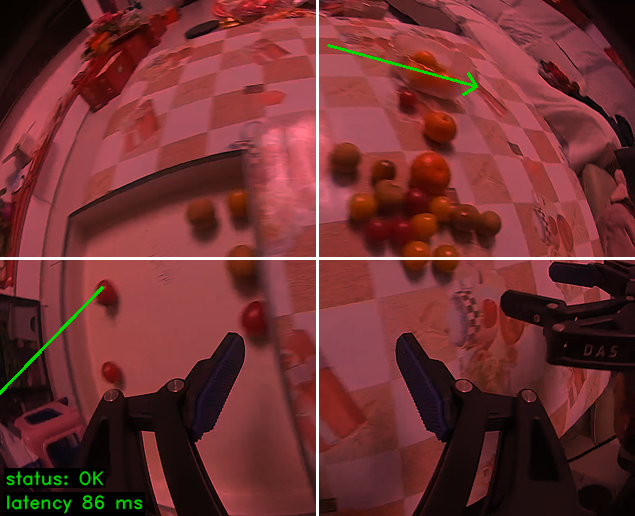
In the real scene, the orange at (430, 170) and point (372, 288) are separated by 10.8 cm, point to point.
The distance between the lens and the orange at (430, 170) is 17.3 cm.
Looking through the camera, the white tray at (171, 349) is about 16.2 cm away.
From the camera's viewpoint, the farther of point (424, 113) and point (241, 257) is point (424, 113).
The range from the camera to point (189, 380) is 7.3 cm.
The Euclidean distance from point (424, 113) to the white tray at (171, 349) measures 34.9 cm.
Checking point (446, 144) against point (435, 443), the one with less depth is point (435, 443).
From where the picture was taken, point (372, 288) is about 18.4 cm away.
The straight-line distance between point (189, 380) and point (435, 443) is 20.5 cm.
